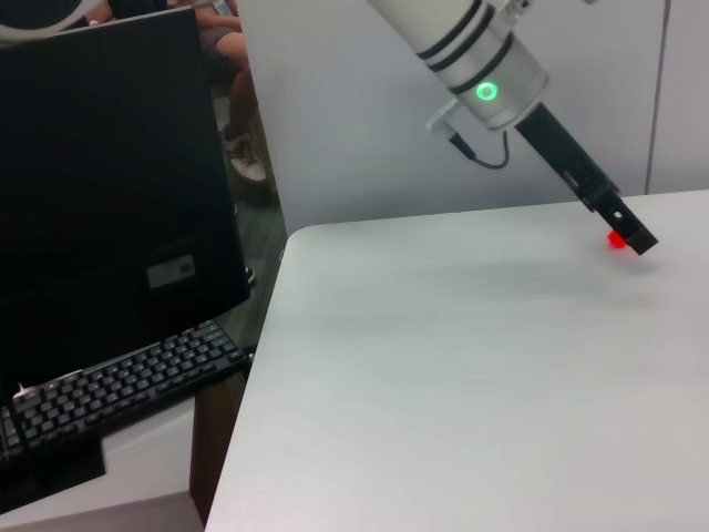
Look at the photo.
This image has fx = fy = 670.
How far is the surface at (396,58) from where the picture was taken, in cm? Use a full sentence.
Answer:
Seen from the camera, the surface at (396,58) lies at a depth of 66.7 cm.
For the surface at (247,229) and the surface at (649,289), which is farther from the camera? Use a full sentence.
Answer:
Of the surface at (247,229) and the surface at (649,289), the one farther from the camera is the surface at (247,229).
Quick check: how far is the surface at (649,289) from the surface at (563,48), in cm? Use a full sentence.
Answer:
From the surface at (649,289) to the surface at (563,48) it is 24.9 cm.
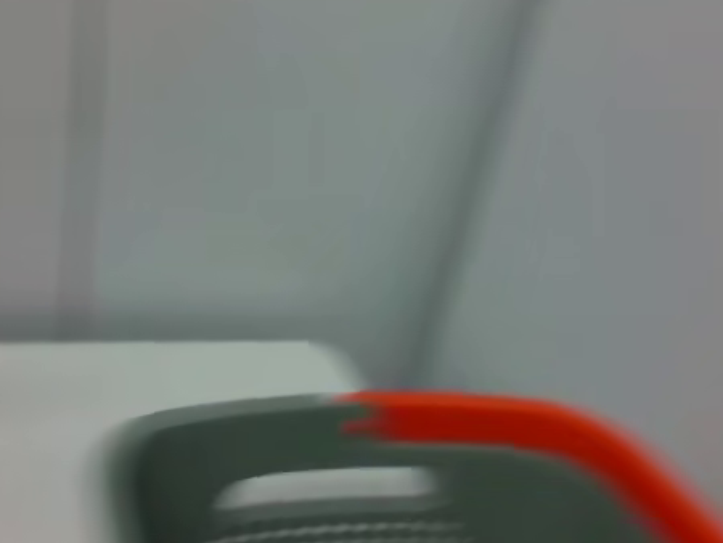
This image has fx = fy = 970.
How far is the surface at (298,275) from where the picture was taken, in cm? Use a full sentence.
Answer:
Seen from the camera, the surface at (298,275) lies at a depth of 79.4 cm.
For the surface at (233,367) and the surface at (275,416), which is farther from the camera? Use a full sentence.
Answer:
Of the surface at (233,367) and the surface at (275,416), the one farther from the camera is the surface at (233,367).
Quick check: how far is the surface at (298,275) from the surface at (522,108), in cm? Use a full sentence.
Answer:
From the surface at (298,275) to the surface at (522,108) it is 22.1 cm.
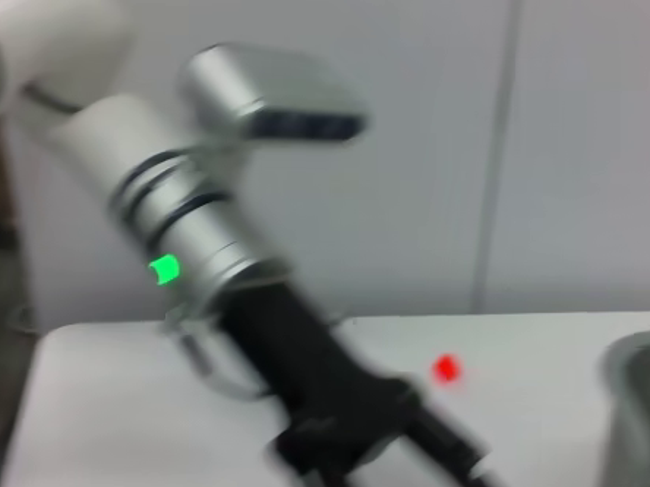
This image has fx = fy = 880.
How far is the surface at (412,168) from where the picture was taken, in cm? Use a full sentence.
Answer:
Seen from the camera, the surface at (412,168) lies at a depth of 74.0 cm.
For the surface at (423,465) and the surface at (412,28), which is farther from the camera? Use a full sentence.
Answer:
Of the surface at (423,465) and the surface at (412,28), the one farther from the camera is the surface at (412,28).
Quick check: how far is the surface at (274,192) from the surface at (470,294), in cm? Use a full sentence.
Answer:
From the surface at (274,192) to the surface at (470,294) it is 20.3 cm.
